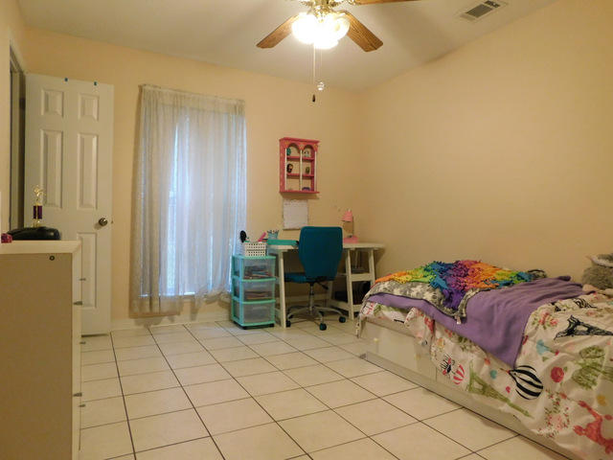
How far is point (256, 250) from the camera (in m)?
3.663
